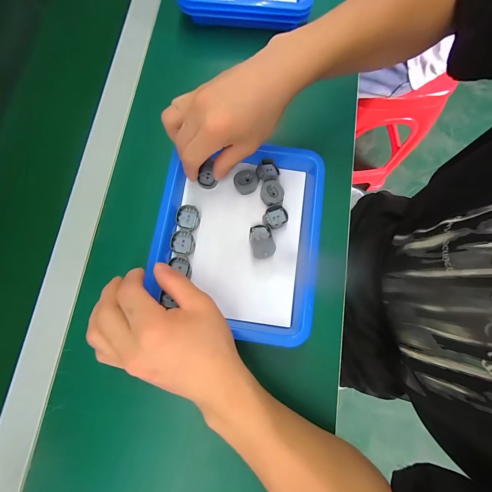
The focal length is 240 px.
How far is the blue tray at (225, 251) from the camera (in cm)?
27.6
